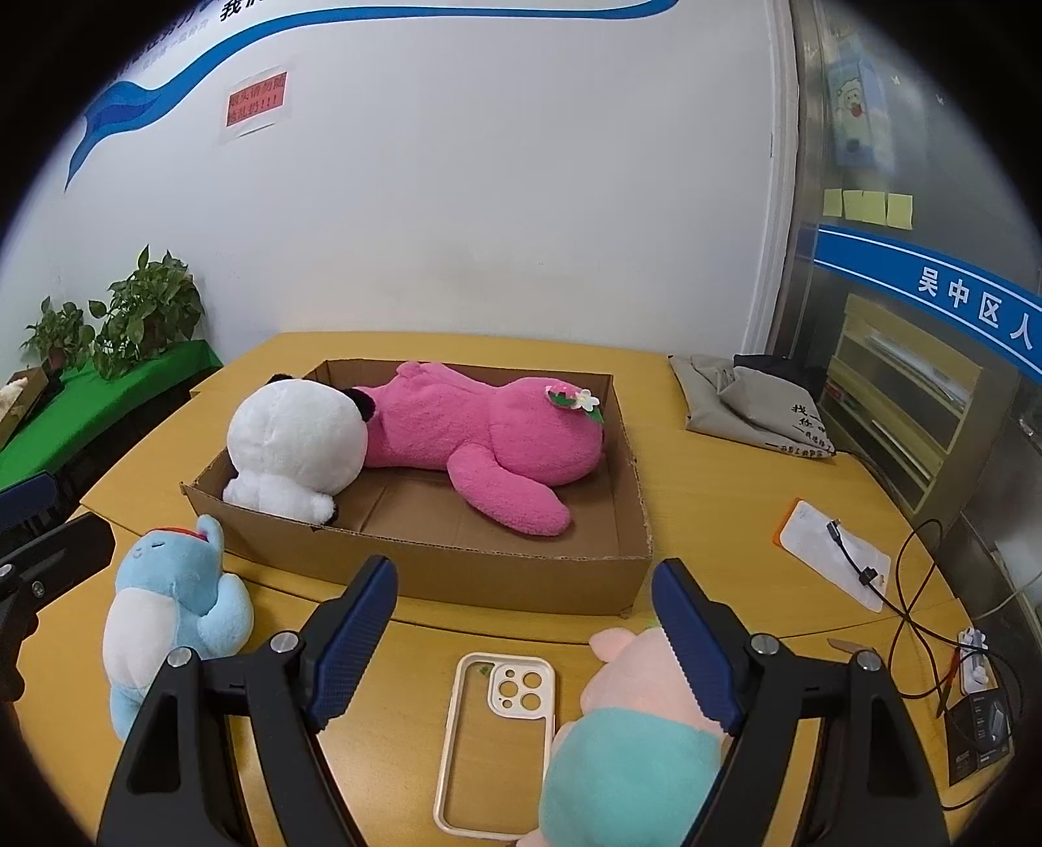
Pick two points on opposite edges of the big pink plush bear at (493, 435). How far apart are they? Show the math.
Real size ≈ 26.1 cm
Edges: (378, 386), (585, 475)
Apparent size = √((585 - 378)² + (475 - 386)²) = 225 px
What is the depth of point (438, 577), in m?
0.303
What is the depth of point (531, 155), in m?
0.704
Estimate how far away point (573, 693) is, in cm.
26.2
